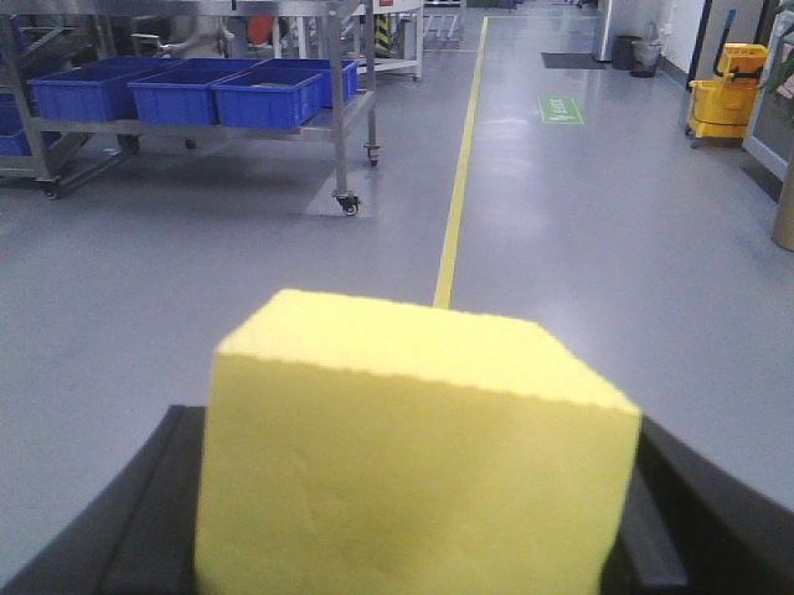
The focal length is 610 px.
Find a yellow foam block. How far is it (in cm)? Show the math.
Pixel: (398, 449)
Opposite edges: (205, 438), (627, 476)
Size in pixels = √((627 - 205)² + (476 - 438)²) = 424 px
Physical size ≈ 5.3 cm
Distance from the camera = focal length · physical size / size in pixels = 610 · 5.3 / 424 = 7.6 cm
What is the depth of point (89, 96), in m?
2.542
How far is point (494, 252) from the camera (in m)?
2.394
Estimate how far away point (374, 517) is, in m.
0.077
